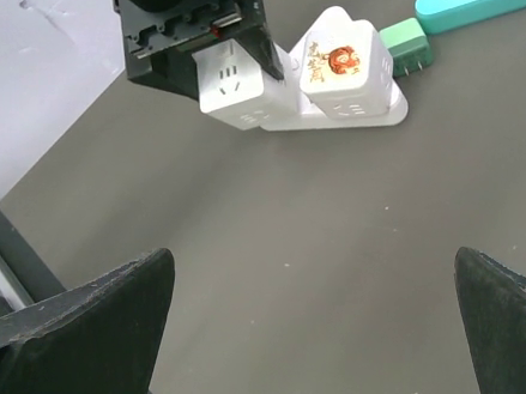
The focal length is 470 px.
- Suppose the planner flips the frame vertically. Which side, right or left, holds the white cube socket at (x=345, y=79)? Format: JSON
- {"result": "right"}
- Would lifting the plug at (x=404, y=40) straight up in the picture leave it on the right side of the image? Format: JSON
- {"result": "yes"}
